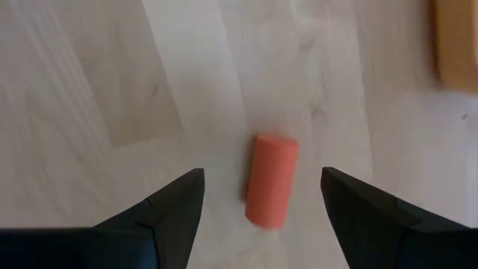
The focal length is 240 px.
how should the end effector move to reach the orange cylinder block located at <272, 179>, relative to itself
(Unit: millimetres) Right by 10 millimeters, down by 26 millimeters, forward by 41 millimeters
